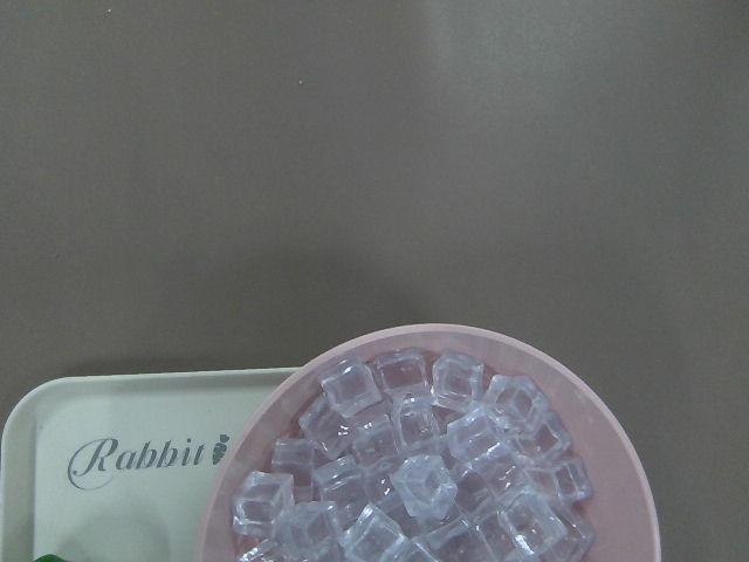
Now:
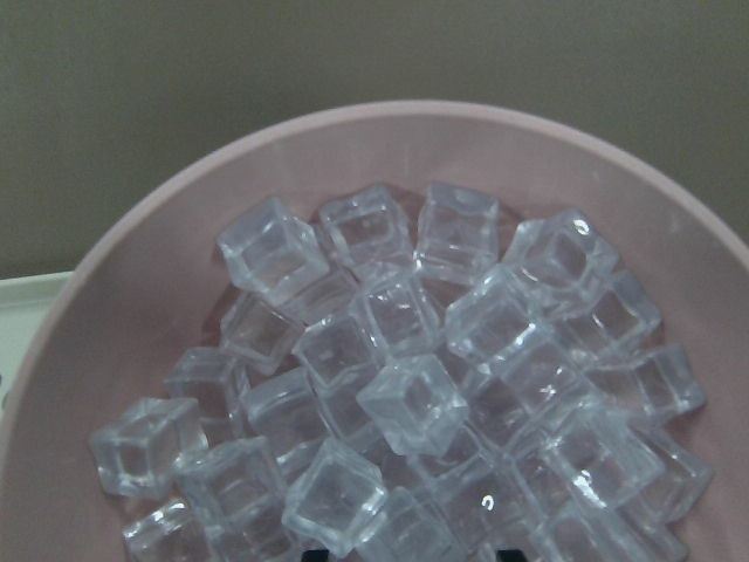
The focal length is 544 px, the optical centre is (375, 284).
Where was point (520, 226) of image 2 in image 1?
[494, 377]
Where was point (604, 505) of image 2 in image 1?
[532, 553]
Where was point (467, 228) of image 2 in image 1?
[463, 377]
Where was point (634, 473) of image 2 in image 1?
[551, 534]
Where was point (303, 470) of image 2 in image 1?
[351, 523]
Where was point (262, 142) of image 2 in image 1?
[368, 340]
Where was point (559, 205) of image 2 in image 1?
[518, 371]
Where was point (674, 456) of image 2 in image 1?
[574, 525]
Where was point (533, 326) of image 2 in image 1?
[499, 443]
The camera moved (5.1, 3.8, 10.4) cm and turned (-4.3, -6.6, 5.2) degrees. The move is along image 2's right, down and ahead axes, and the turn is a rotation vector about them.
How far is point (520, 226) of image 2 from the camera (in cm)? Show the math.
Same point in image 1: (494, 377)
Lens distortion: small
Without the rotation = (494, 377) rotated by (4.3, 6.6, -5.2) degrees = (567, 324)
Shift in y = 324 - 226 = 98 px
Pixels from centre = 324 - 284 = 40 px
Depth = (focal length × move down - pixels from centre × move ahead) / shift = (544 × 3.8 - 40 × 10.4) / 98 = (2067.2 - 416) / 98 = 1651.2 / 98 = 16.8 cm
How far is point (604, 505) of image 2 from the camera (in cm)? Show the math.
Same point in image 1: (532, 553)
Lens distortion: small
Without the rotation = (532, 553) rotated by (4.3, 6.6, -5.2) degrees = (619, 496)
Shift in x = 619 - 604 = 15 px
Pixels from centre = 619 - 375 = 244 px
Depth = (focal length × move right - pixels from centre × move ahead) / shift = (544 × 5.1 - 244 × 10.4) / 15 = (2774.4 - 2537.6) / 15 = 236.8 / 15 = 15.8 cm
